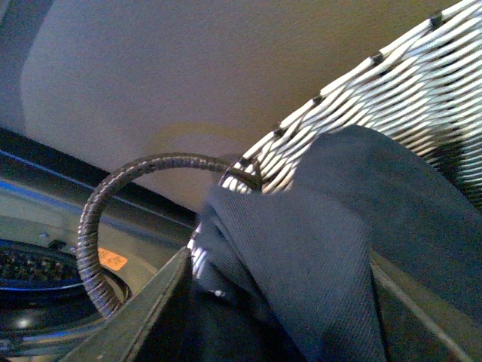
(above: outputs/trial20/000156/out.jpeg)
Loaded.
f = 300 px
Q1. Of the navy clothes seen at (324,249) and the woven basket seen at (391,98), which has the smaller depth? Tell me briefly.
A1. Should be the navy clothes.

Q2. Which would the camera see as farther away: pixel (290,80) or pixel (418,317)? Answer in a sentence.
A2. Pixel (290,80) sits farther back.

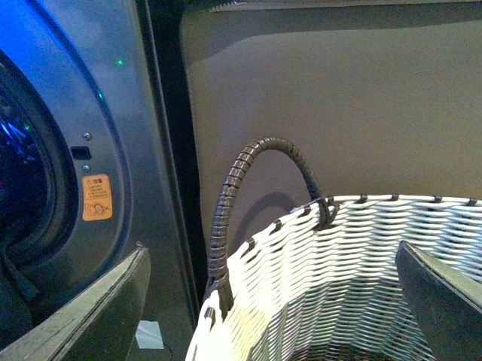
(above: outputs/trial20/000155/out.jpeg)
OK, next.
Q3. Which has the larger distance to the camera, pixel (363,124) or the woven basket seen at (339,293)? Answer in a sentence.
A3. The woven basket seen at (339,293) is the farther one.

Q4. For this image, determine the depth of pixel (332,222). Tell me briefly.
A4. 301 mm, roughly.

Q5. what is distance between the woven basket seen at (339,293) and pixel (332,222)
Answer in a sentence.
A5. My estimate is 118 mm.

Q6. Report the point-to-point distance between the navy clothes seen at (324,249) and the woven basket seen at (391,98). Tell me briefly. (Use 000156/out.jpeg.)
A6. approx 166 mm

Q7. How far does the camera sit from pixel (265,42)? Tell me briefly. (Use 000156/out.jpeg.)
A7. Close to 213 mm.

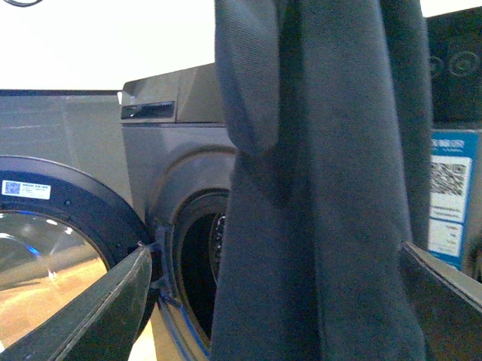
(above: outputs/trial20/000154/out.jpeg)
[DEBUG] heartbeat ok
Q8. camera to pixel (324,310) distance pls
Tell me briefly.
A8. Around 171 mm.

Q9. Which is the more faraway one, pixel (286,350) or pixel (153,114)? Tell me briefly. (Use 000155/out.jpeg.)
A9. Pixel (286,350), by depth.

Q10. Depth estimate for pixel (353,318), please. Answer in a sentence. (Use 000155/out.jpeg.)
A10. Pixel (353,318) sits about 391 mm away.

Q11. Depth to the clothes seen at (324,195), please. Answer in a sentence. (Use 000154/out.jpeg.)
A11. I'd estimate 165 mm.

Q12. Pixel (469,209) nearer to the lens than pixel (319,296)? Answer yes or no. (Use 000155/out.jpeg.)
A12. yes

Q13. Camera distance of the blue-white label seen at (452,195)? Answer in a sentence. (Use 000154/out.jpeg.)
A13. I'd estimate 233 mm.

